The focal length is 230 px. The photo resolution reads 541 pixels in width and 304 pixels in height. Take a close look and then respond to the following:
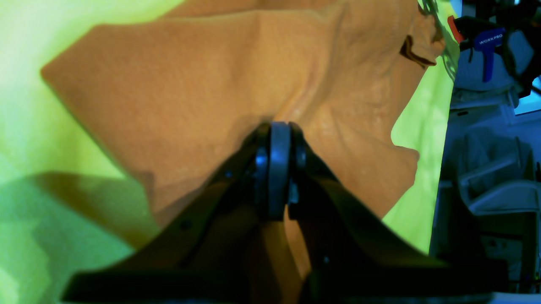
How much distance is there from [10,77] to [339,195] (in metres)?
0.121

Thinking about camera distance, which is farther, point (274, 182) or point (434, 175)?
point (434, 175)

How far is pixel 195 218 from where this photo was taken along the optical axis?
6.6 cm

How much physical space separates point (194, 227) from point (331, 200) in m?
0.041

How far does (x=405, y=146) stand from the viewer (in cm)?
25.0

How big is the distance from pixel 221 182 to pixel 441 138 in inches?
13.12

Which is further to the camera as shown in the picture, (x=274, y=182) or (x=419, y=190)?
(x=419, y=190)

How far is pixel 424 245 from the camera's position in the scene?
0.807 ft

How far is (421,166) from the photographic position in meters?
0.262

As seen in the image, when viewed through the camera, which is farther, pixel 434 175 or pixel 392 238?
pixel 434 175

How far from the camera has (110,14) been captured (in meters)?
0.097

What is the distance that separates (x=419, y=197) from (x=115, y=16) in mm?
295

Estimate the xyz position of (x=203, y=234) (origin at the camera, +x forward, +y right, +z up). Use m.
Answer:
(0.064, -0.020, -0.022)

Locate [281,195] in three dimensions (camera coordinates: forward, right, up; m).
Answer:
(0.101, 0.003, -0.018)

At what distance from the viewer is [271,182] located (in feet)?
0.322

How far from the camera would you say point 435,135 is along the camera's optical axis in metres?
0.296

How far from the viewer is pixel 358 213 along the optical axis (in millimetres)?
68

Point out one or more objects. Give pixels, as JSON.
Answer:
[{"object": "T-shirt", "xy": [190, 84]}, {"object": "blue WORKPRO clamp", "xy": [486, 42]}]
